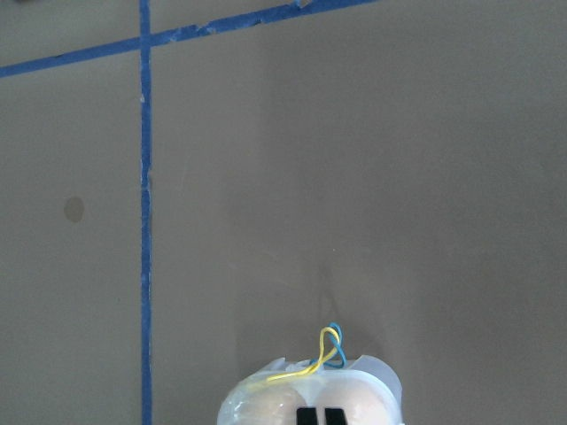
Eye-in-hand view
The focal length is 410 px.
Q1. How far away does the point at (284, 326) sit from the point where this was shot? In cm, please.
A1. Looking through the camera, the point at (284, 326) is about 27.9 centimetres away.

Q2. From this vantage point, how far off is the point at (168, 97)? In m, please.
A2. From where the picture was taken, the point at (168, 97) is about 0.310 metres away.

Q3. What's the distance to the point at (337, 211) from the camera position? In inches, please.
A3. The range from the camera to the point at (337, 211) is 10.6 inches.

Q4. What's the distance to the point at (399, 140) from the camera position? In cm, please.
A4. In this image, the depth of the point at (399, 140) is roughly 26.0 centimetres.

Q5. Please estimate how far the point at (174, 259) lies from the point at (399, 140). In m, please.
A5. Measured point to point, the point at (174, 259) and the point at (399, 140) are 0.180 metres apart.

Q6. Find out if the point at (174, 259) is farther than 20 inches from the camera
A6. Nope.

